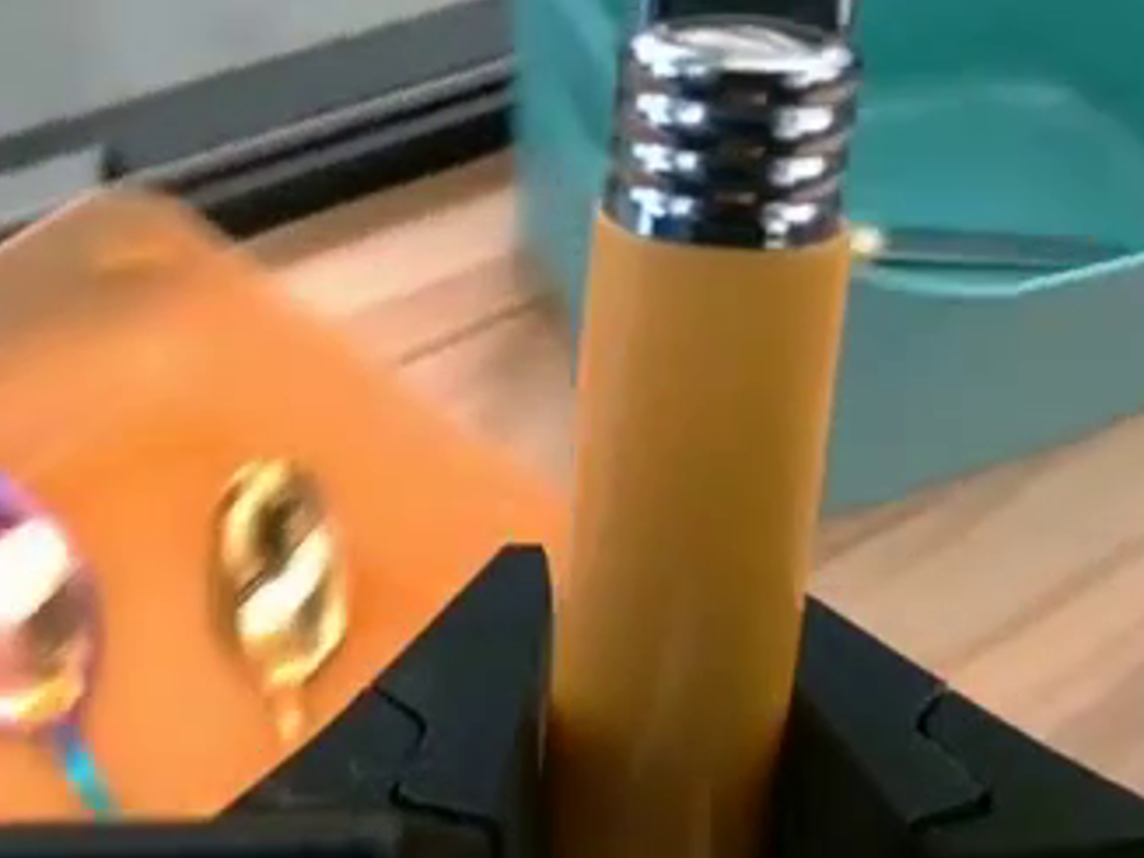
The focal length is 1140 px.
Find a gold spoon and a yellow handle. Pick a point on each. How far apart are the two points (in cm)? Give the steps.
Gold spoon: pixel (278, 548), depth ≈ 26.9 cm
Yellow handle: pixel (711, 320), depth ≈ 6.6 cm
Offset in the image plane ≈ 7.9 cm
Depth offset = 26.9 - 6.6 = 20.3 cm
Total distance = √(offset in the image plane² + depth offset²) = √(7.9² + 20.3²) = 21.8 cm
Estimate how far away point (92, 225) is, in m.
0.28
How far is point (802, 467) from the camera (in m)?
0.07
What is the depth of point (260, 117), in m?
0.36
